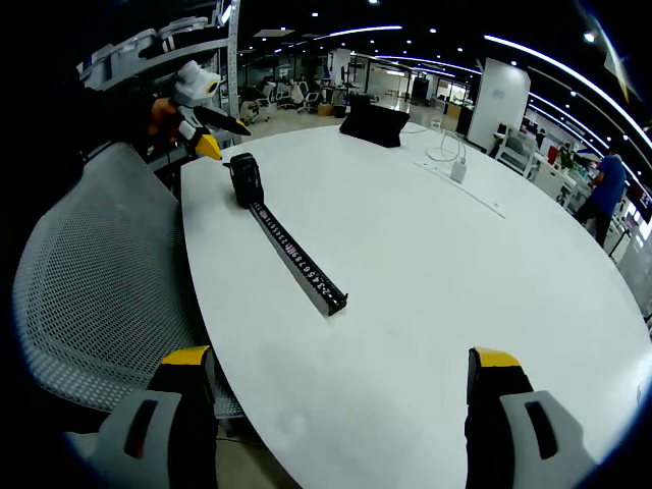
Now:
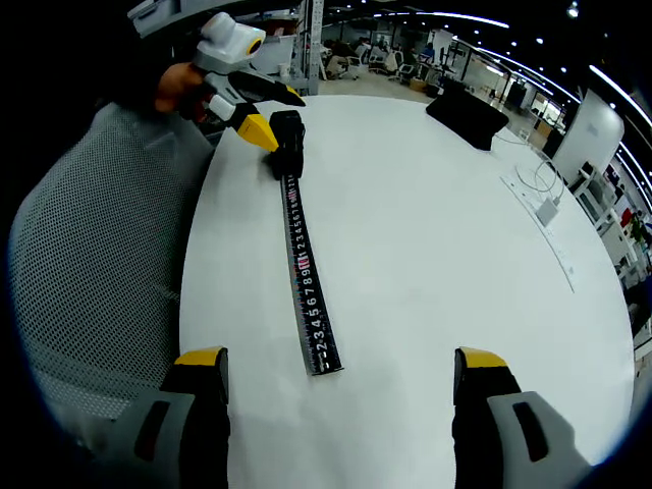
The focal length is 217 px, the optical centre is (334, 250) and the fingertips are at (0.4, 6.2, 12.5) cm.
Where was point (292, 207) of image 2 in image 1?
[267, 221]
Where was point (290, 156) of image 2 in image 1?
[253, 190]
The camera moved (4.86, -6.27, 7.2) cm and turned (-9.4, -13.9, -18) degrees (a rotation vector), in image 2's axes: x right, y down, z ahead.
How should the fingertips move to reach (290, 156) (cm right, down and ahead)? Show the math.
Match in image 1: (253, 190)
Lens distortion: too large to triangulate
Depth by eye ≈ 25.3 cm
Right of the camera ≈ -5.5 cm
Down from the camera ≈ -12.0 cm
From the fingertips = (right, down, depth) - fingertips = (-5.5, -12.0, 25.3) - (0.4, 6.2, 12.5) = (-5.9, -18.2, 12.8) cm
Between the fingers? no
